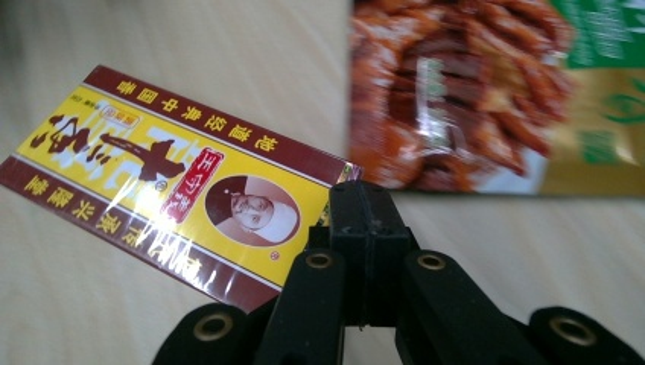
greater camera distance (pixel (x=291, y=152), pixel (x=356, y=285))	pixel (x=291, y=152)
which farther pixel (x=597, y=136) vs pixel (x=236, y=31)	pixel (x=236, y=31)
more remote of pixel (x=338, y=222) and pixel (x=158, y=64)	pixel (x=158, y=64)
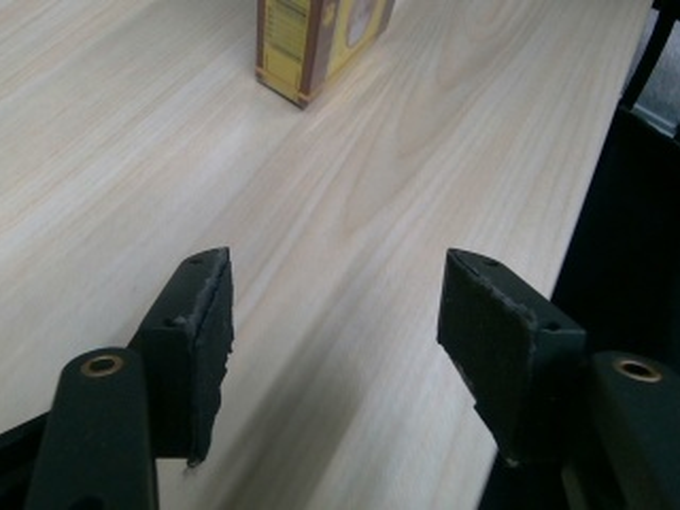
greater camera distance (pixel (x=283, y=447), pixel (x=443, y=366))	pixel (x=443, y=366)
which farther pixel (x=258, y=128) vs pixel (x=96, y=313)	pixel (x=258, y=128)
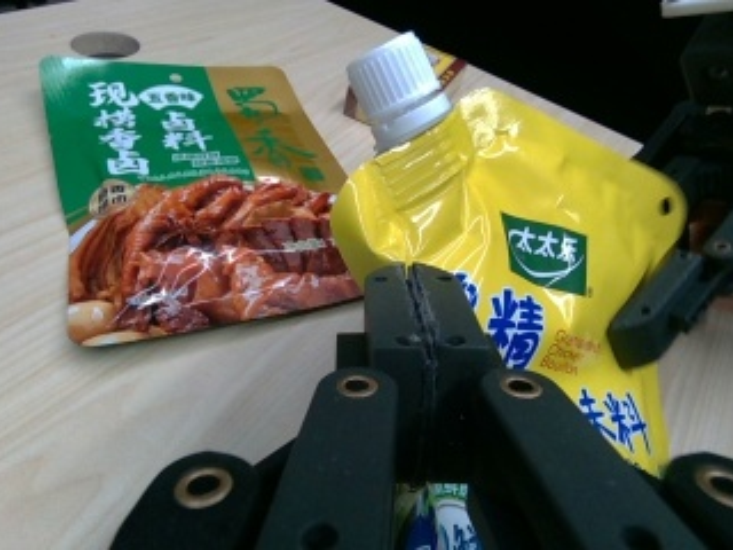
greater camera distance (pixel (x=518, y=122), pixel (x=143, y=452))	pixel (x=143, y=452)
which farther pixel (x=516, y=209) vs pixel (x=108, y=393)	pixel (x=108, y=393)
